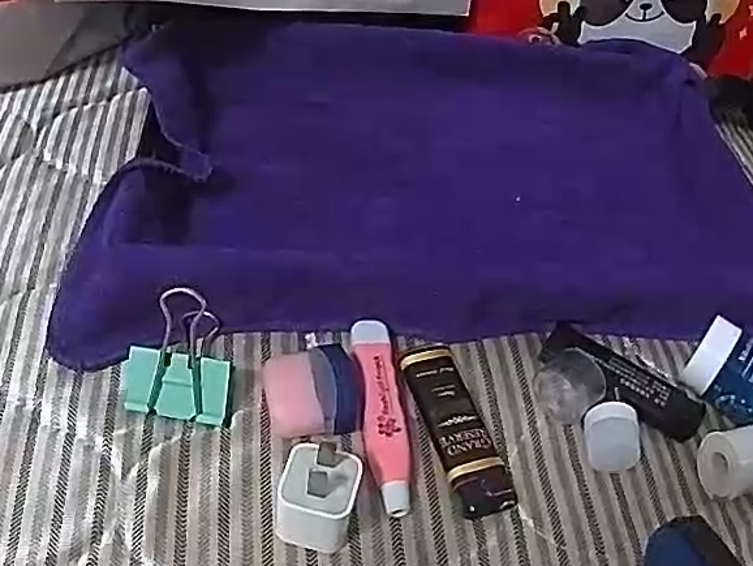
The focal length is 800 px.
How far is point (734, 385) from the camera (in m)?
0.309
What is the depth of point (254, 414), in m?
0.318
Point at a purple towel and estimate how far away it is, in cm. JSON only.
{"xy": [454, 183], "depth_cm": 41.9}
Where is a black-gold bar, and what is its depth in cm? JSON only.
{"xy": [460, 431], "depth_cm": 30.6}
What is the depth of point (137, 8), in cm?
48.8
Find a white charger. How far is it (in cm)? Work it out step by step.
Position in the image: (319, 497)
Edges: (303, 547), (329, 445)
Size in the image = √((329 - 303)² + (547 - 445)²) = 105 px
True size ≈ 3.8 cm
Depth = focal length × true size / size in the image = 800 × 3.8 / 105 = 29.0 cm
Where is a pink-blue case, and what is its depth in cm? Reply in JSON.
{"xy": [309, 387], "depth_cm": 30.8}
